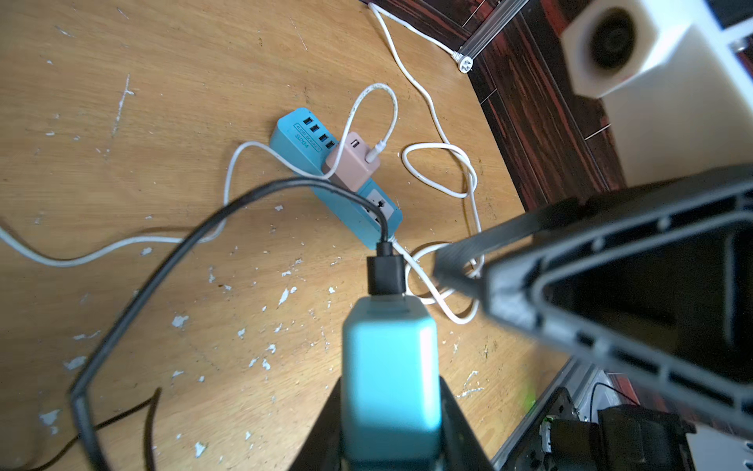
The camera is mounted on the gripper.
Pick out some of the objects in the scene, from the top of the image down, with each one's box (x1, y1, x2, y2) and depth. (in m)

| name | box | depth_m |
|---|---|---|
| white power plug | [457, 56, 473, 74] | 0.655 |
| blue power strip | [270, 108, 403, 249] | 0.264 |
| pink charger | [322, 131, 380, 192] | 0.245 |

